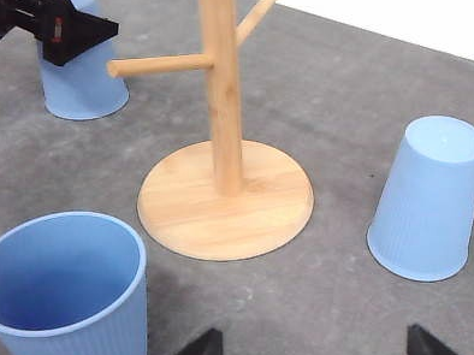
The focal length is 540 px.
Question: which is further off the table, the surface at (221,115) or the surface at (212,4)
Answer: the surface at (212,4)

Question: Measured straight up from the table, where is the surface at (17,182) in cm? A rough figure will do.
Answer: 0 centimeters

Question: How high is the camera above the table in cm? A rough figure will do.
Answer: 32 centimeters

